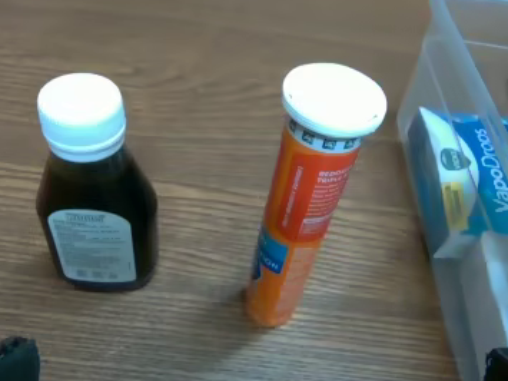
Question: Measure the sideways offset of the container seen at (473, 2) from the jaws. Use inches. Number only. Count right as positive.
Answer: +5.6

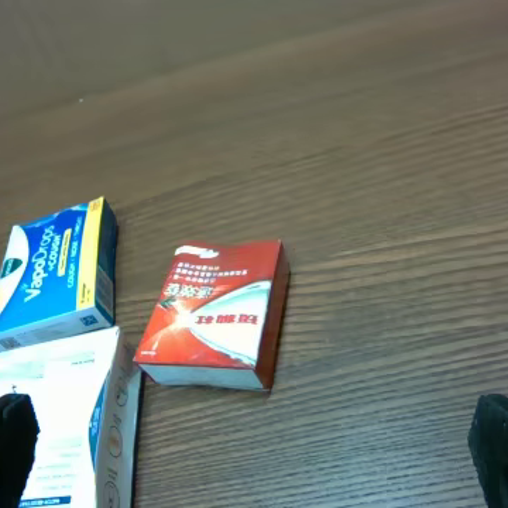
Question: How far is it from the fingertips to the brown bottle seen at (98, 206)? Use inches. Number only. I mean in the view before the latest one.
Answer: 4.6

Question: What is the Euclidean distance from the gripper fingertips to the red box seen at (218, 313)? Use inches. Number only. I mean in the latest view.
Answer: 6.3

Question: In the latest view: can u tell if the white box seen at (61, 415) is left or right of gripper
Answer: left

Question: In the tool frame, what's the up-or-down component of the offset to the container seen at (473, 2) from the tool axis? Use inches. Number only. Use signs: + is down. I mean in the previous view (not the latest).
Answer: -2.2

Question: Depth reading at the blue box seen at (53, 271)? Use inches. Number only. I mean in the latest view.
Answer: 12.4

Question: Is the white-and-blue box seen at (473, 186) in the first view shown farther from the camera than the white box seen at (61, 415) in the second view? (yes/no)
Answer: yes

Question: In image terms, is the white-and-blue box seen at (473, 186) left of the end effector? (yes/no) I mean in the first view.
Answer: no

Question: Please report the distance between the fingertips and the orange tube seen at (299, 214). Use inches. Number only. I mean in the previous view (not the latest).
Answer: 3.3

